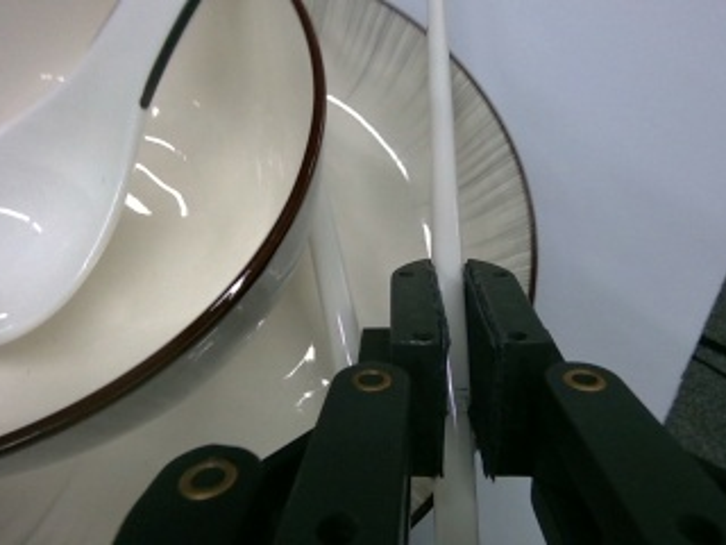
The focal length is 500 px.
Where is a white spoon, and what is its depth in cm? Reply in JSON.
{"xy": [26, 198], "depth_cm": 10.5}
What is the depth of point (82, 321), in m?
0.112
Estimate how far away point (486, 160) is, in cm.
13.9
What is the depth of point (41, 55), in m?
0.113
